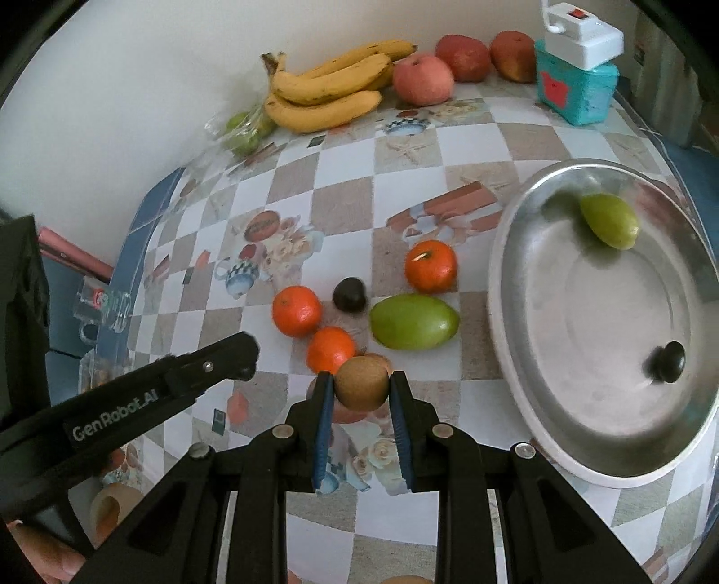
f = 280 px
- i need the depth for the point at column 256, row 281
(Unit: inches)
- 11 inches
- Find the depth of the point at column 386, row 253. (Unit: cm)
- 22 centimetres
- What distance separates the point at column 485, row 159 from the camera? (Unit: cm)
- 21 centimetres
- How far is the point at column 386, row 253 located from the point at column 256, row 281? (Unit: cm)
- 14 centimetres
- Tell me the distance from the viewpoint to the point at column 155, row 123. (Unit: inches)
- 15 inches
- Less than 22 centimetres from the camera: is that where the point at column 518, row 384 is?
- Yes
